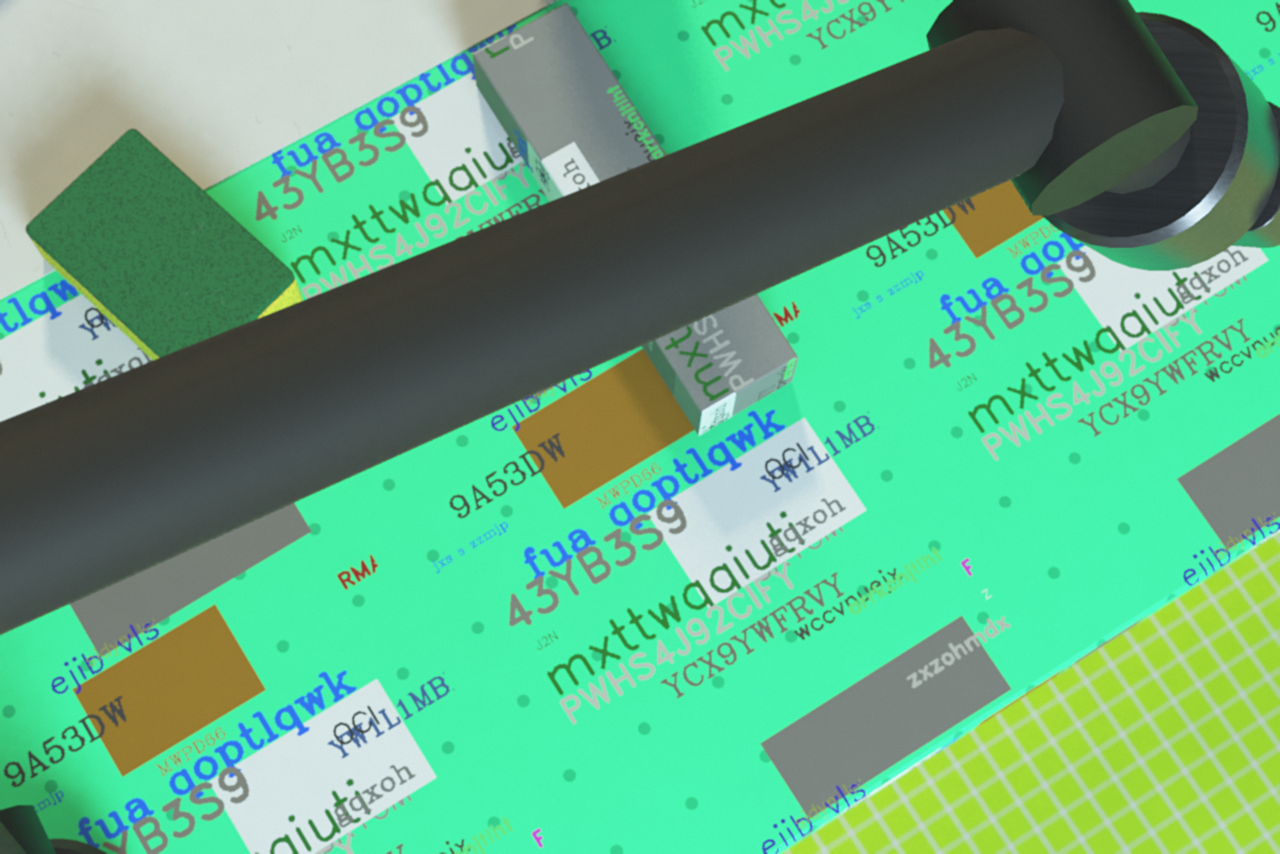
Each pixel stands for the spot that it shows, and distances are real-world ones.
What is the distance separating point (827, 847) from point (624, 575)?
0.751 metres

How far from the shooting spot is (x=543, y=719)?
0.987 m

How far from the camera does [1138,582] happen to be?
1008 millimetres

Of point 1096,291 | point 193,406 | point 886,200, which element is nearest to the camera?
point 193,406

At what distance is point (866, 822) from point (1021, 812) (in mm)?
113

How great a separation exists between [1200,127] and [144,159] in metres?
0.485

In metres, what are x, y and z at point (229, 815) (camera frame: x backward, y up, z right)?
(-0.974, -0.160, -0.169)

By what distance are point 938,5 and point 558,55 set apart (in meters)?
0.182

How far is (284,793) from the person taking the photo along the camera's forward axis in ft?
3.206

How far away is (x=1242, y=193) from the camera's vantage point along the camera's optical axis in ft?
2.394

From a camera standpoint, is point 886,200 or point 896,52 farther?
point 896,52

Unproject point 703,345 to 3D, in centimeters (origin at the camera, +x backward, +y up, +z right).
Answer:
(-99.5, 3.4, 2.7)

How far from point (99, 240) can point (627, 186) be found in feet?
1.598

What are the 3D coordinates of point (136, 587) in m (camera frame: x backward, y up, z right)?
(-1.000, -0.068, -0.213)

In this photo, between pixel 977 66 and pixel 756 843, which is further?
pixel 756 843

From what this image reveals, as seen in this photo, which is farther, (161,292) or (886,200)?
(161,292)

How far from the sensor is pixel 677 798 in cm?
97.9

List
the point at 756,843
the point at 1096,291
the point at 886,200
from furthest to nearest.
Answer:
the point at 1096,291 → the point at 756,843 → the point at 886,200

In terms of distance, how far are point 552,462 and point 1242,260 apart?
32.0cm

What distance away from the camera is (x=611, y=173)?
3.332ft

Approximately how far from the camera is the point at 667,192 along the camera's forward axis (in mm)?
573

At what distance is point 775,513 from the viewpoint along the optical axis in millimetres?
1013

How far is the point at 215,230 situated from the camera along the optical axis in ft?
3.301
